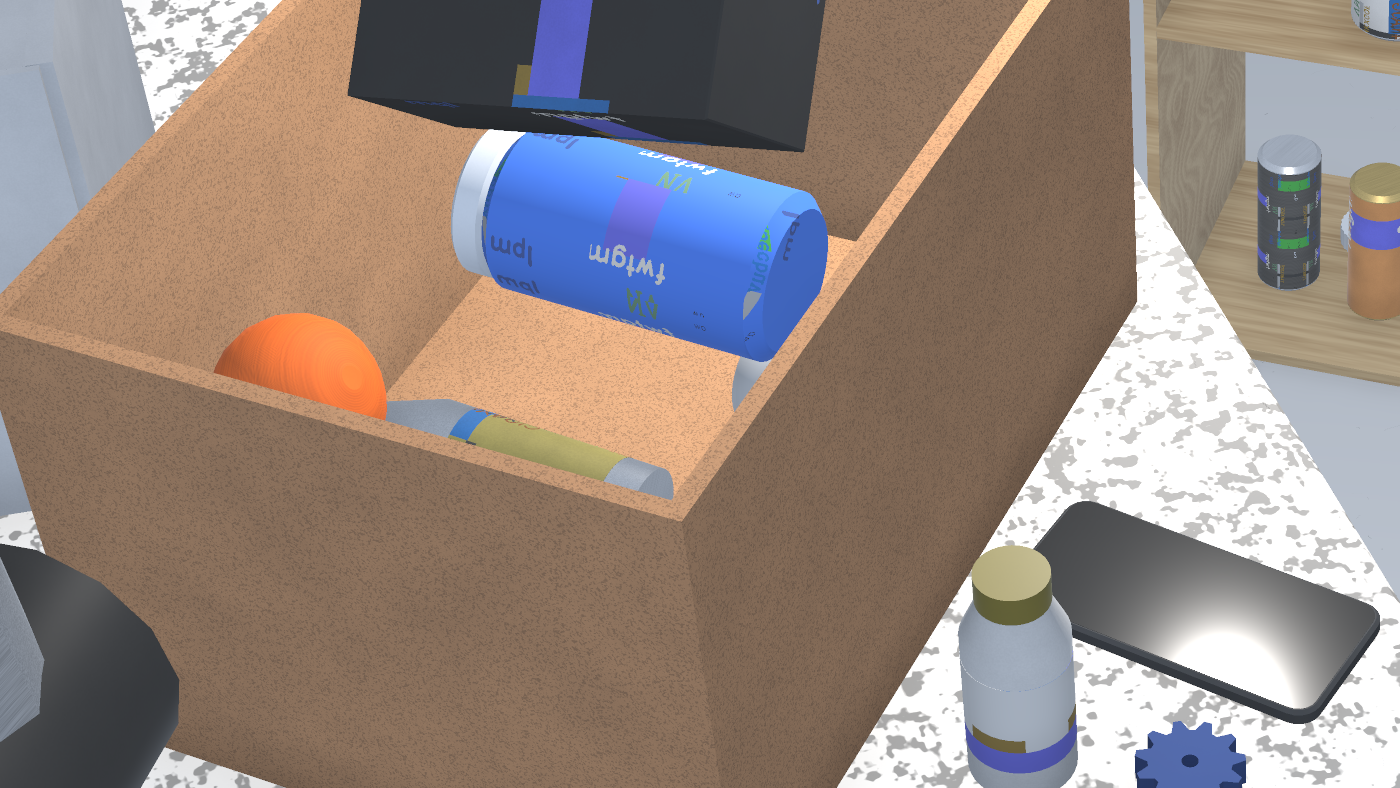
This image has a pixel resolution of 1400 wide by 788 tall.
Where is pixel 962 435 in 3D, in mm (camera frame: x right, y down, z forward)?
(106, 17, 1429)

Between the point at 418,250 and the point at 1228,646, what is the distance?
1.366 ft

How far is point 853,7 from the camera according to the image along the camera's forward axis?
155.1 centimetres

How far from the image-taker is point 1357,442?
2.885 m

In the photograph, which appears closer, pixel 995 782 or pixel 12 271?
pixel 995 782

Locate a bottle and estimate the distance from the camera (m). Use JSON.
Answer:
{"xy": [1017, 674], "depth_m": 1.333}

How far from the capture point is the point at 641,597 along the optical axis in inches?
48.59

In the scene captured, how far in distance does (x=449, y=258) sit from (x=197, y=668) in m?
0.293

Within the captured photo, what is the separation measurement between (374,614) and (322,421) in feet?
0.316

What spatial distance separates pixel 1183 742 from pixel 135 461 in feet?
1.374

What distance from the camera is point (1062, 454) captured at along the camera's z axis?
152.5 centimetres

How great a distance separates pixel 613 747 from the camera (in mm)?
1300

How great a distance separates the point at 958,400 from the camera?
1.415 metres

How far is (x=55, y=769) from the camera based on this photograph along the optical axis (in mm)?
1152

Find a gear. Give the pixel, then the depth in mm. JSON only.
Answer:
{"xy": [1190, 760], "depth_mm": 1373}

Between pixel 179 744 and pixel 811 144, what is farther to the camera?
pixel 811 144

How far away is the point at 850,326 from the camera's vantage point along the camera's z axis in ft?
4.239

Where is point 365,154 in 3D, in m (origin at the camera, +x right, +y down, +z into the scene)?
(-0.145, -0.104, 1.530)
